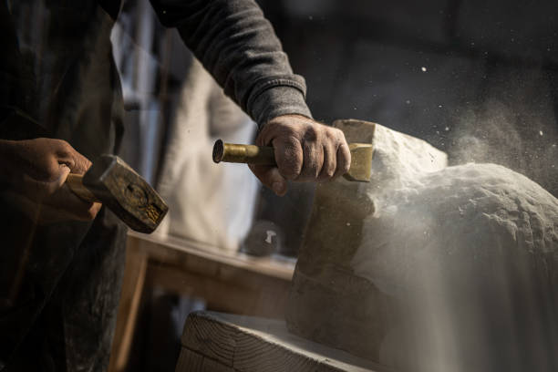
What's the distance between the hammer head near (125, 193) and the ribbed cuff near (278, 103)? I need it in cm. No need to be exact. Leave out the unit.
30
How much is the width of the hammer head near (125, 193)? I need it in cm. No need to be exact. Leave out the unit.
5
Quick one: depth of the ribbed cuff? I need it in cm. No need to be exact. Leave out the unit.
82
Exceeds 4 centimeters in width: the chisel handle near (243, 153)?
No.
the chisel handle near (243, 153) vs the hammer head near (125, 193), which is further away
chisel handle
